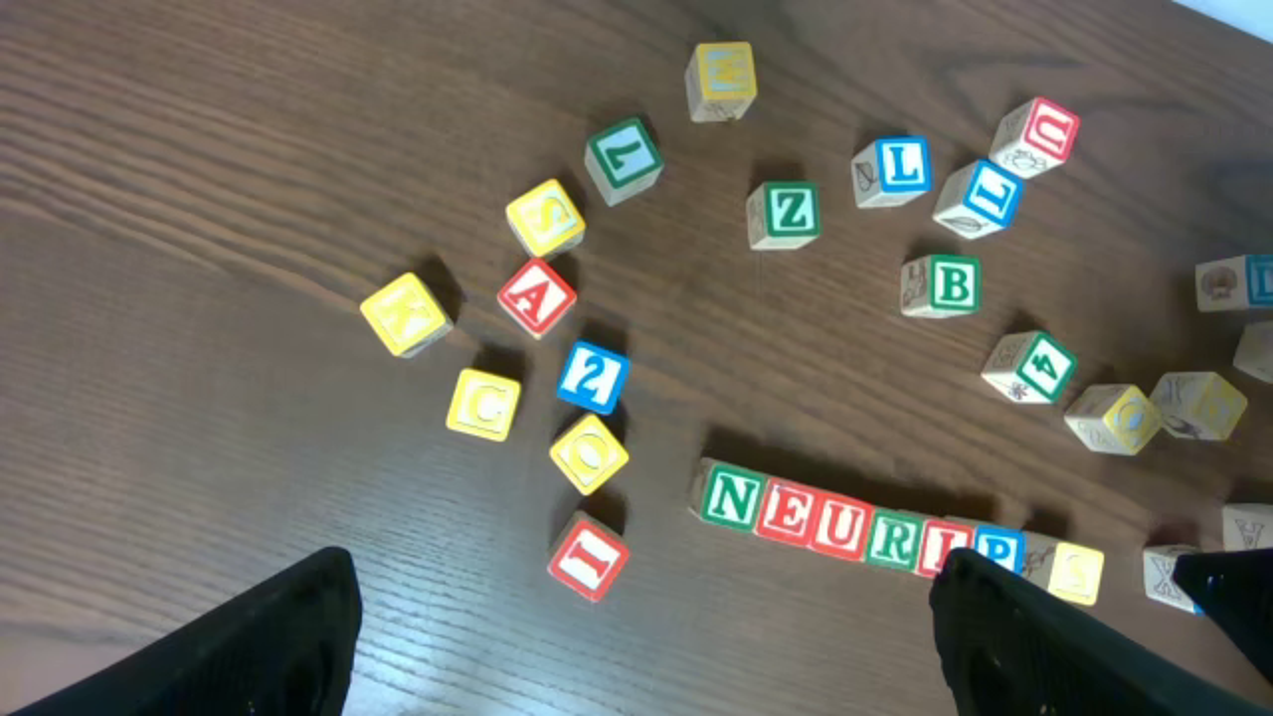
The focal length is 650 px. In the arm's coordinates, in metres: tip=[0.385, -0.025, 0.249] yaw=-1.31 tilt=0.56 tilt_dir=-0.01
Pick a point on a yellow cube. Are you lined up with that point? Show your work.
Yellow cube: pixel (589, 456)
Spot straight below the gripper: (562, 462)
Gap right in the image ≈ 0.013 m
Gap up in the image ≈ 0.003 m
Image right, in the arm's axes = (cos(yaw), sin(yaw)) = (cos(-1.31), sin(-1.31)) = (0.258, -0.966)
Image up, in the arm's axes = (-sin(yaw), cos(yaw)) = (0.966, 0.258)
Move = gap right * image right + gap up * image up = 0.013 * (0.258, -0.966) + 0.003 * (0.966, 0.258) = (0.006, -0.012) m
Target = tip + move = (0.385, -0.025) + (0.006, -0.012) = (0.391, -0.037) m
Distance to move = sqrt(0.006^2 + (-0.012)^2) = 0.013 m
Lined up (within 0.02 m)? 0.013 < 0.02, so yes
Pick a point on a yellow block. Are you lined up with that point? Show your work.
Yellow block: pixel (545, 219)
Spot straight below the gripper: (562, 462)
Gap right in the image ≈ -0.011 m
Gap up in the image ≈ 0.120 m
Image right, in the arm's axes = (cos(yaw), sin(yaw)) = (cos(-1.31), sin(-1.31)) = (0.258, -0.966)
Image up, in the arm's axes = (-sin(yaw), cos(yaw)) = (0.966, 0.258)
Move = gap right * image right + gap up * image up = -0.011 * (0.258, -0.966) + 0.120 * (0.966, 0.258) = (0.113, 0.042) m
Target = tip + move = (0.385, -0.025) + (0.113, 0.042) = (0.498, 0.017) m
Distance to move = sqrt(0.113^2 + 0.042^2) = 0.121 m
Lined up (within 0.02 m)? 0.121 >= 0.02, so no
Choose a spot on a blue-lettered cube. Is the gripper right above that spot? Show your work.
Blue-lettered cube: pixel (890, 166)
Spot straight below the gripper: (562, 462)
Gap right in the image ≈ 0.173 m
Gap up in the image ≈ 0.160 m
Image right, in the arm's axes = (cos(yaw), sin(yaw)) = (cos(-1.31), sin(-1.31)) = (0.258, -0.966)
Image up, in the arm's axes = (-sin(yaw), cos(yaw)) = (0.966, 0.258)
Move = gap right * image right + gap up * image up = 0.173 * (0.258, -0.966) + 0.160 * (0.966, 0.258) = (0.199, -0.126) m
Target = tip + move = (0.385, -0.025) + (0.199, -0.126) = (0.584, -0.151) m
Distance to move = sqrt(0.199^2 + (-0.126)^2) = 0.236 m
Lined up (within 0.02 m)? 0.236 >= 0.02, so no
